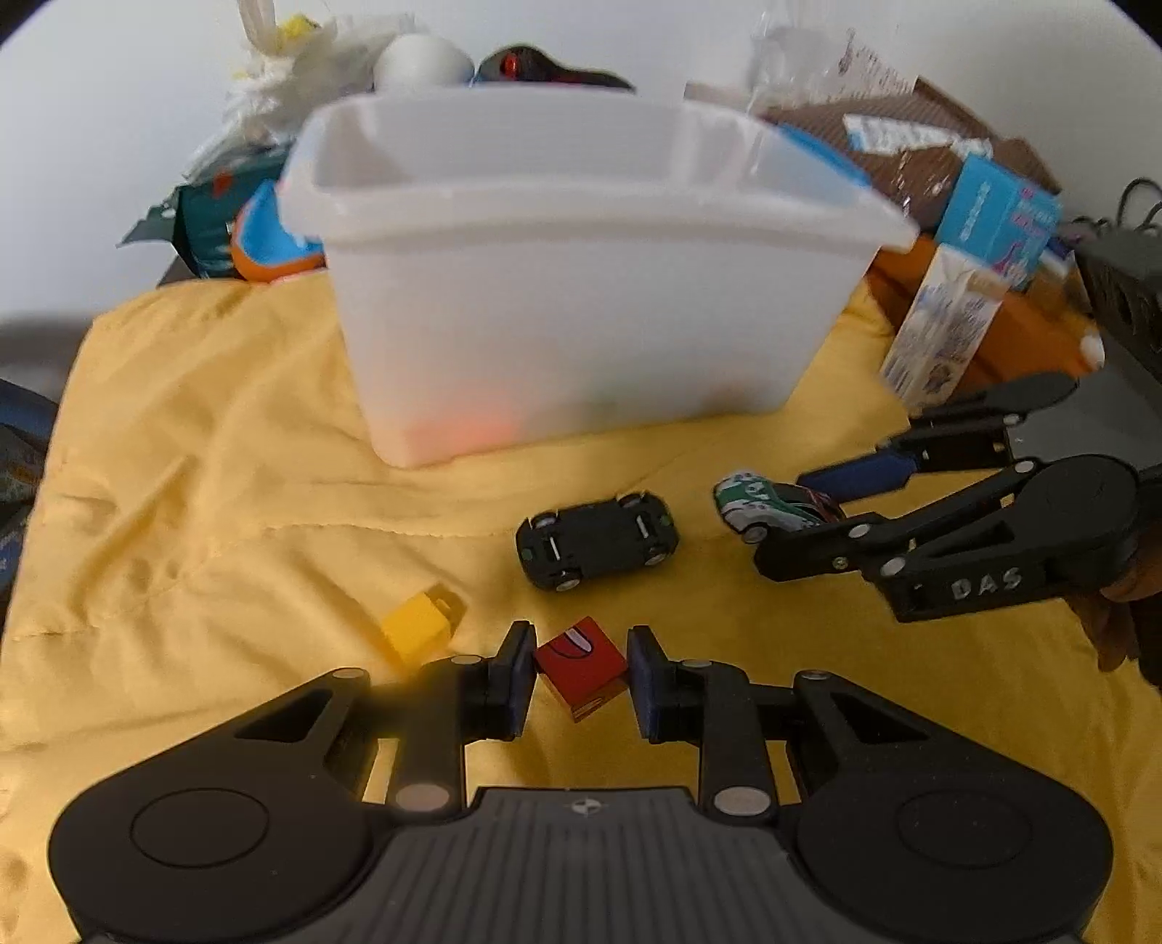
Find the depth of the yellow cloth. Roughly is fine.
Answer: 0.19 m.
So how far is the yellow cloth at 224,542 from the wooden block at 582,666? Roughly is fine.
Answer: 0.16 m.
longest dimension the black car
Roughly is fine.
Answer: 0.06 m.
Estimate depth: the black car. Roughly is fine.
Answer: 0.20 m.
